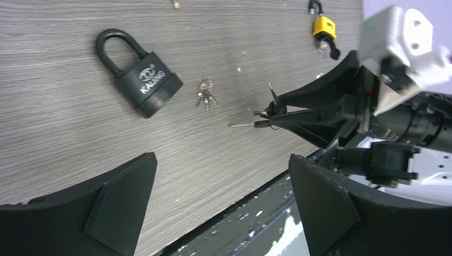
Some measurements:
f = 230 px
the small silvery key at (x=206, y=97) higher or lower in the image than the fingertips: Higher.
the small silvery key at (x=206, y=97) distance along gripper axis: 14.7 centimeters.
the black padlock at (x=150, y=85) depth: 23.3 centimeters.
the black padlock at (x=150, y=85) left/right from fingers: Left by 7.4 centimeters.
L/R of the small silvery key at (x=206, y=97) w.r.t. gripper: Left.
